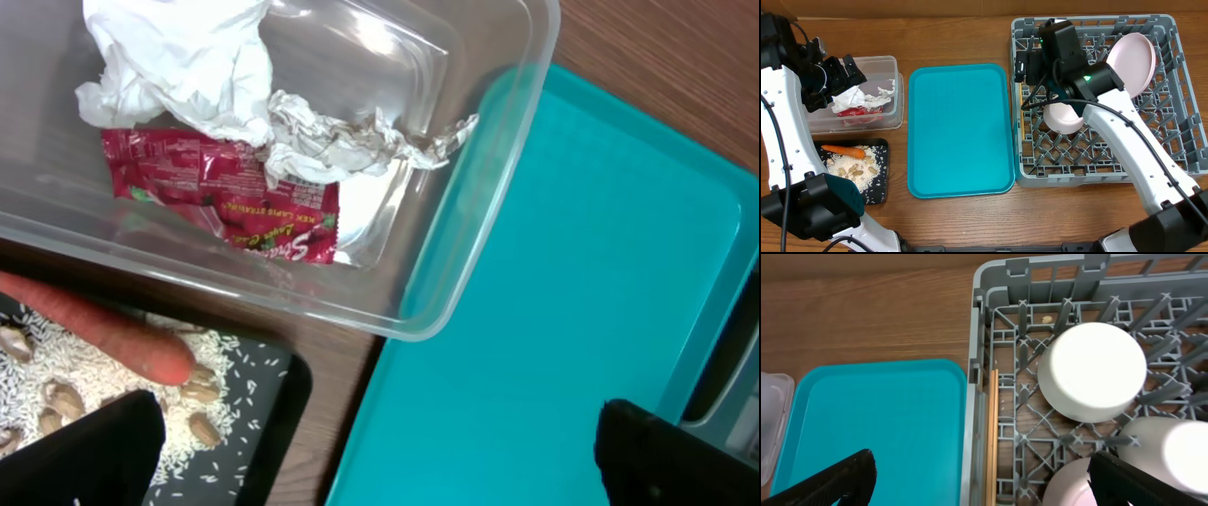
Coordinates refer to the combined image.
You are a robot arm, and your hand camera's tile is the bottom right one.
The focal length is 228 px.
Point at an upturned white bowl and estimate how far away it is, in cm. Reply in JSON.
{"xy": [1093, 370], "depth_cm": 23.5}
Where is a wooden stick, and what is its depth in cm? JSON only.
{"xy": [991, 437], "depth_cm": 29.2}
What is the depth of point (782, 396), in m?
0.40
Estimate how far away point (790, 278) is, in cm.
48.5
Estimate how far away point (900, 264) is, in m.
0.43
